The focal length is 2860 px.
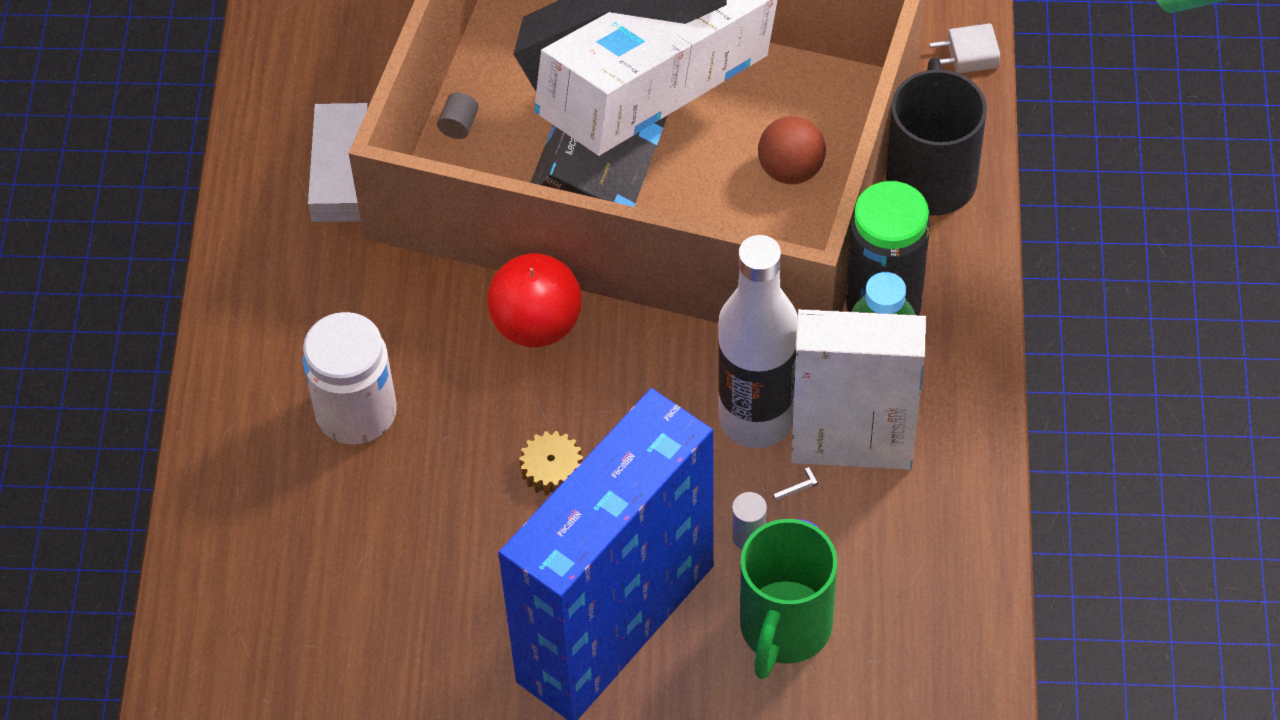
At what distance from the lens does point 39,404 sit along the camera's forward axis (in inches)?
125.71

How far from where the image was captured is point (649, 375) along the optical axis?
7.559 feet

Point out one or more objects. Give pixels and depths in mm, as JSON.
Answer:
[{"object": "gear", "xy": [549, 461], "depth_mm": 2244}]

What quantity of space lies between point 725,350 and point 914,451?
0.194 meters

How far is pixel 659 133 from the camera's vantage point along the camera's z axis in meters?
2.345

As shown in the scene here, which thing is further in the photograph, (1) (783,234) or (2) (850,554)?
(1) (783,234)

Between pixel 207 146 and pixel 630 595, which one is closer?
pixel 630 595

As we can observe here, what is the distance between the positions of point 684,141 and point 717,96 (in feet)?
0.181

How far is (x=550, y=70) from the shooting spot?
7.427 feet

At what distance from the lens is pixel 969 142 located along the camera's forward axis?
2.308 meters

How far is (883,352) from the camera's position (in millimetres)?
2113

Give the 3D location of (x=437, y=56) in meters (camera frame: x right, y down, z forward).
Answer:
(-0.172, -0.257, 2.426)

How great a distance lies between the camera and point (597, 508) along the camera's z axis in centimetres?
200.2

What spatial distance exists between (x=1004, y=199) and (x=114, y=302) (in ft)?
4.132

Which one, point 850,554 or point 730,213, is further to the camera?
point 730,213

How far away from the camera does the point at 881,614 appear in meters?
2.185

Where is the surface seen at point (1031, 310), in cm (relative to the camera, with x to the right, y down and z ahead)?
(44.1, -5.6, 322.9)

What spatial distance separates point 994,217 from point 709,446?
17.68 inches
